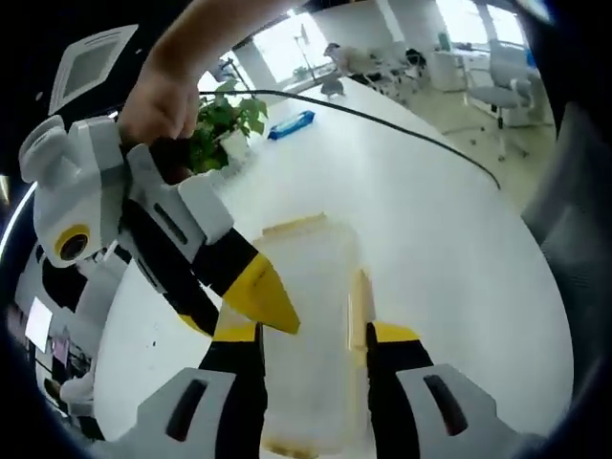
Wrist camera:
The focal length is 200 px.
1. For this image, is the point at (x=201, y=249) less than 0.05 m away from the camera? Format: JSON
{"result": false}
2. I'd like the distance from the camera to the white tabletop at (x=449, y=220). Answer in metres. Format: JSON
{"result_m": 0.191}
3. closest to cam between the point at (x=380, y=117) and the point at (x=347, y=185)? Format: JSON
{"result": "point at (x=347, y=185)"}
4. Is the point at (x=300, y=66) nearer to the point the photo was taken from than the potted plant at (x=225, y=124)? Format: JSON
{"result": false}
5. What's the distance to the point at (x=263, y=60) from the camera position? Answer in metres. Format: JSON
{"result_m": 2.640}
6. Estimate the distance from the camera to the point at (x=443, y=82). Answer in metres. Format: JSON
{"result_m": 2.044}
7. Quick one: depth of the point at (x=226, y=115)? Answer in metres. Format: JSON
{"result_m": 0.480}
